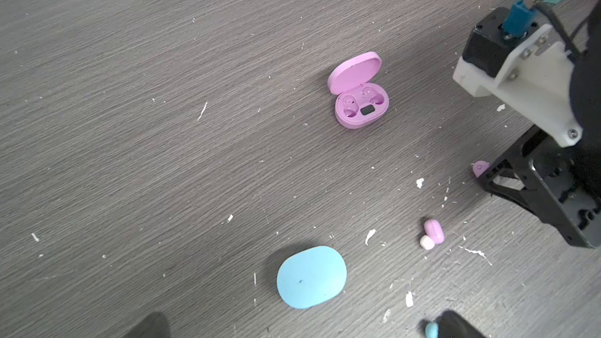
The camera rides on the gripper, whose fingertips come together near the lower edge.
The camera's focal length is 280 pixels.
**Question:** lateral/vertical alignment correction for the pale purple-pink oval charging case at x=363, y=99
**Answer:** It needs 6.9 cm to the right and 2.0 cm up.

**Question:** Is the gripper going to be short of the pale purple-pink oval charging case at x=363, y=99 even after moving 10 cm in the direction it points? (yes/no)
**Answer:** Yes

